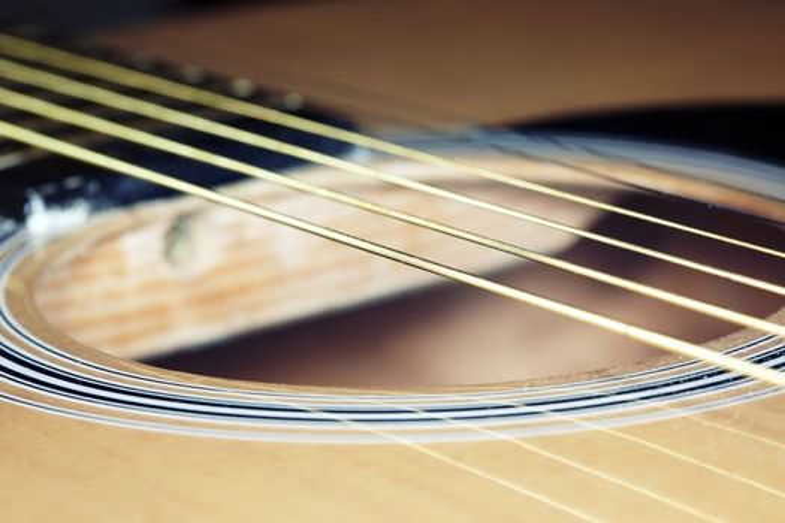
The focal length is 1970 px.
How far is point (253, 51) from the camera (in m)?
0.32
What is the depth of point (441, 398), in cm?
17.9
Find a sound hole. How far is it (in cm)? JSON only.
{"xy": [501, 323], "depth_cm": 25.9}
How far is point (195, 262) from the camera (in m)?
0.24
